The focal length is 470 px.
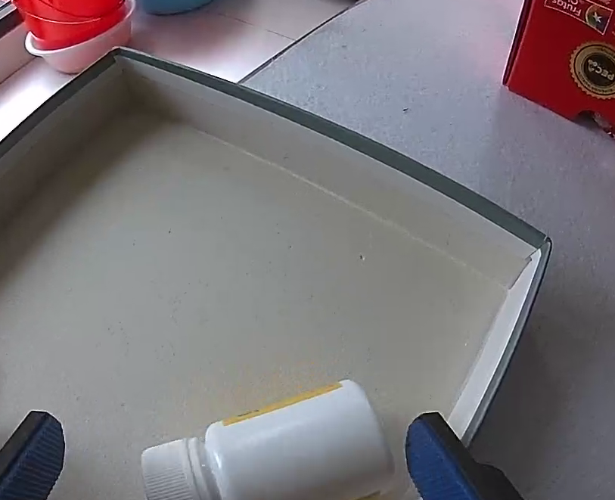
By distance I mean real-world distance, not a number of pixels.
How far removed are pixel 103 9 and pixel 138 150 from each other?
1.090 metres

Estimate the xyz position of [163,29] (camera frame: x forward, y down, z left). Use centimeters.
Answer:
(120.6, -65.4, 39.6)

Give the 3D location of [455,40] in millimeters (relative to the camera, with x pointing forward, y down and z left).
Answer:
(267, -133, -98)

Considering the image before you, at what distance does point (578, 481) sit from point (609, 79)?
19.3cm

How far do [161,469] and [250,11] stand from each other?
1371 millimetres

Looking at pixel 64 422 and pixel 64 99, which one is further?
pixel 64 99

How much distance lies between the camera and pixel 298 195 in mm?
192

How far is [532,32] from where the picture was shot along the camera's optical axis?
206mm

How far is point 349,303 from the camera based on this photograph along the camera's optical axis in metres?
0.167

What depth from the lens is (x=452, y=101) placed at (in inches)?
9.21

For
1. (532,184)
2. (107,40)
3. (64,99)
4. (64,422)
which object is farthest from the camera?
(107,40)

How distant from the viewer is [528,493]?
13.5cm

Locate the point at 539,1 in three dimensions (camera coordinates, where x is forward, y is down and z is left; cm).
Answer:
(19.0, -12.5, -12.1)

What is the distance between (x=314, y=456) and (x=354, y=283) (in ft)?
0.251

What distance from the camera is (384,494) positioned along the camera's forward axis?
0.434 ft

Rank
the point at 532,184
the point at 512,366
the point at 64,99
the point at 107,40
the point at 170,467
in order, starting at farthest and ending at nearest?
the point at 107,40 → the point at 532,184 → the point at 64,99 → the point at 512,366 → the point at 170,467

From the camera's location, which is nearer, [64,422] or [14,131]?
[64,422]

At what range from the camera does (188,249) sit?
0.176 m

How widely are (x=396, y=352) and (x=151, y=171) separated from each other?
0.128 meters

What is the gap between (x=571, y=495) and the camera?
133 millimetres

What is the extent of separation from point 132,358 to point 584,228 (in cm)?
20.5

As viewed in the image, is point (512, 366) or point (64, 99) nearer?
point (512, 366)

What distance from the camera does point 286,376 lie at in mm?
152
